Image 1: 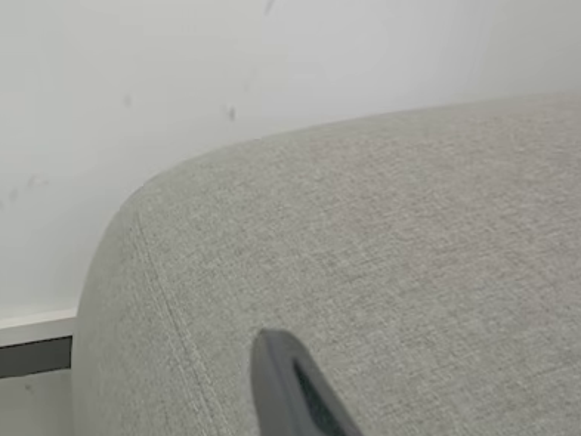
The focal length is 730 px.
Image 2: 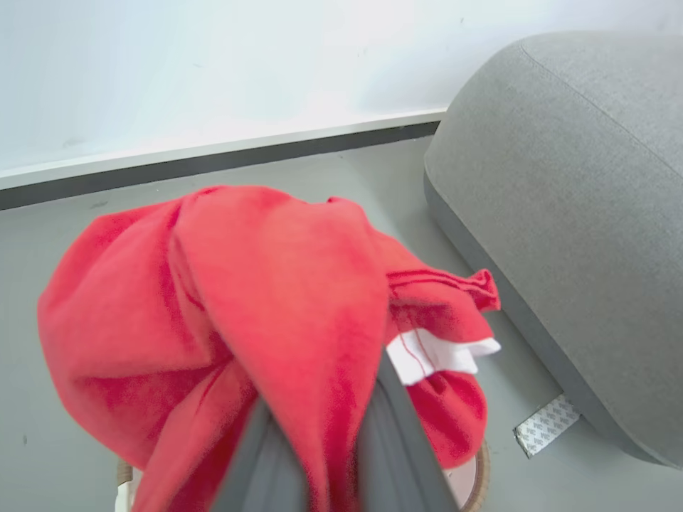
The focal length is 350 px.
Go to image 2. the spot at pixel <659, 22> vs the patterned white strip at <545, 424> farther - The spot at pixel <659, 22>
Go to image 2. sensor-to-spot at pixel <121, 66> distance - 45.2 cm
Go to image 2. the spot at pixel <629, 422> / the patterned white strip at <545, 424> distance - 11.9 cm
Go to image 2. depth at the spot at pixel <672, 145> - 35.4 cm
